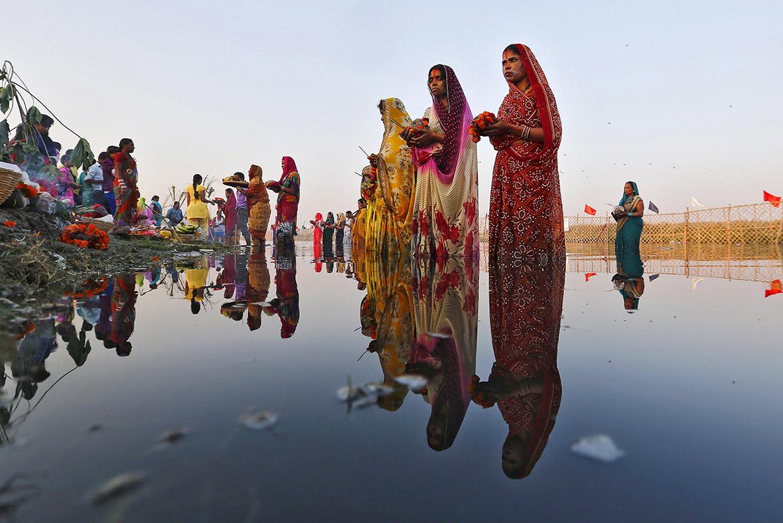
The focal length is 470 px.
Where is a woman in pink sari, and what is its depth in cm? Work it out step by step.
Location: (525, 166)
Edges: (524, 46), (527, 260)
Size in pixels = sqrt((527 - 524)**2 + (260 - 46)**2) = 214 px
Physical size ~ 141.1 cm
Depth = focal length * physical size / size in pixels = 470 * 141.1 / 214 = 309.9 cm
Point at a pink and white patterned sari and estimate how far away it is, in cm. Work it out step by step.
Location: (447, 181)
Edges: (442, 256), (452, 70)
Size in pixels = sqrt((452 - 442)**2 + (256 - 70)**2) = 186 px
Physical size ~ 153.2 cm
Depth = focal length * physical size / size in pixels = 470 * 153.2 / 186 = 387.1 cm
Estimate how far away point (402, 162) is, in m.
4.61
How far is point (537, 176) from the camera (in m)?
3.06
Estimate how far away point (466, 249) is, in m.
3.97
